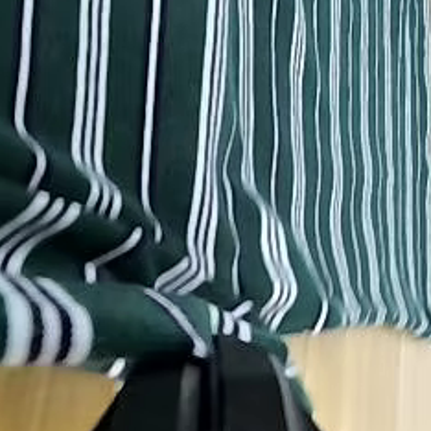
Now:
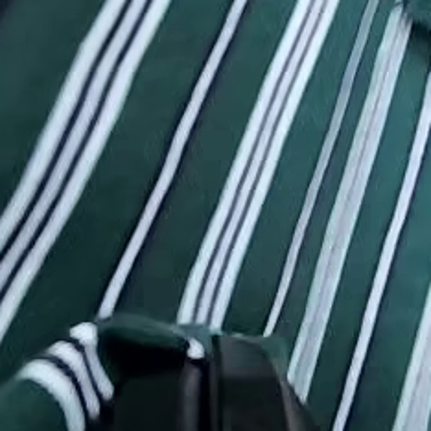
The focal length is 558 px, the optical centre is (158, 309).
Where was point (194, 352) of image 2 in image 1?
on the gripper
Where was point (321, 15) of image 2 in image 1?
out of view
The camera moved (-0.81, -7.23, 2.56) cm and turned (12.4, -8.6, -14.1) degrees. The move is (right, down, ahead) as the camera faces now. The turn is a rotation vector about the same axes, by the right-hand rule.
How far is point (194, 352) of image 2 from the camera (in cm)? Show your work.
In image 1: it moves with the camera, so can't triangulate
Depth by eye ≈ 8.7 cm
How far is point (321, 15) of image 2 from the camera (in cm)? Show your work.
In image 1: out of view, so can't triangulate
Depth by eye ≈ 16.7 cm
